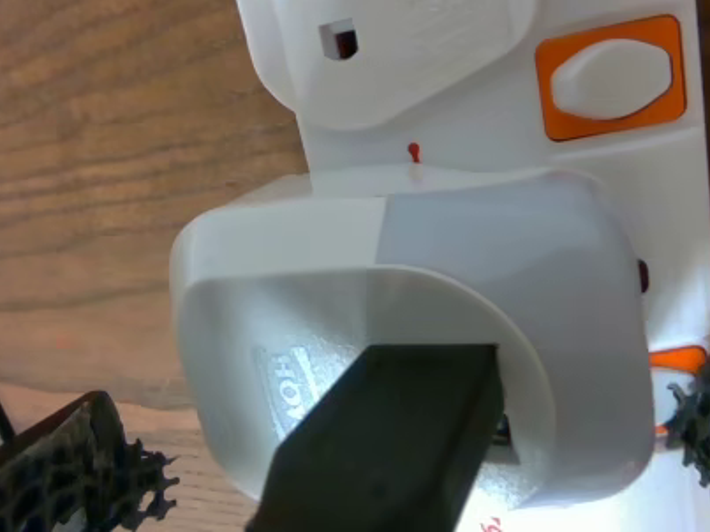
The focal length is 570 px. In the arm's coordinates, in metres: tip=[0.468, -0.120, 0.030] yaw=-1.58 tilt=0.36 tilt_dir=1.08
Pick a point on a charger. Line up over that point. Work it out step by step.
Charger: pixel (386, 444)
Going straight down, the gripper lands at: (450, 312)
Gap right in the image ~ 0.013 m, after correcting for the viewing angle (in raw pixels, the point is left of the landing spot)
Gap up in the image ~ 0.025 m, after correcting for the viewing angle (in raw pixels, the point is below the landing spot)
Image right, in the arm's axes = (cos(yaw), sin(yaw)) = (cos(-1.58), sin(-1.58)) = (-0.009, -1.000)
Image up, in the arm's axes = (-sin(yaw), cos(yaw)) = (1.000, -0.009)
Move = gap right * image right + gap up * image up = 0.013 * (-0.009, -1.000) + 0.025 * (1.000, -0.009) = (0.025, -0.013) m
Goal = tip + move = (0.468, -0.120) + (0.025, -0.013) = (0.493, -0.133) m
Length of the move = sqrt(0.025**2 + (-0.013)**2) = 0.028 m
Lined up before the move (within 0.02 m)? 0.028 >= 0.02, so no
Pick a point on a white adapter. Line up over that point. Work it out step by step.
White adapter: pixel (413, 321)
Going straight down, the gripper lands at: (450, 312)
Gap right in the image ~ 0.009 m, after correcting for the viewing angle (in raw pixels, the point is left of the landing spot)
Gap up in the image ~ 0.027 m
Image right, in the arm's axes = (cos(yaw), sin(yaw)) = (cos(-1.58), sin(-1.58)) = (-0.009, -1.000)
Image up, in the arm's axes = (-sin(yaw), cos(yaw)) = (1.000, -0.009)
Move = gap right * image right + gap up * image up = 0.009 * (-0.009, -1.000) + 0.027 * (1.000, -0.009) = (0.027, -0.009) m
Goal = tip + move = (0.468, -0.120) + (0.027, -0.009) = (0.495, -0.129) m
Length of the move = sqrt(0.027**2 + (-0.009)**2) = 0.028 m
Lined up before the move (within 0.02 m)? 0.028 >= 0.02, so no
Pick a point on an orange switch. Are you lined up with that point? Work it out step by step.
Orange switch: pixel (612, 78)
Going straight down, the gripper lands at: (450, 312)
Gap right in the image ~ 0.030 m
Gap up in the image ~ 0.056 m
Image right, in the arm's axes = (cos(yaw), sin(yaw)) = (cos(-1.58), sin(-1.58)) = (-0.009, -1.000)
Image up, in the arm's axes = (-sin(yaw), cos(yaw)) = (1.000, -0.009)
Move = gap right * image right + gap up * image up = 0.030 * (-0.009, -1.000) + 0.056 * (1.000, -0.009) = (0.056, -0.031) m
Goal = tip + move = (0.468, -0.120) + (0.056, -0.031) = (0.524, -0.151) m
Length of the move = sqrt(0.056**2 + (-0.031)**2) = 0.064 m
Lined up (within 0.02 m)? 0.064 >= 0.02, so no
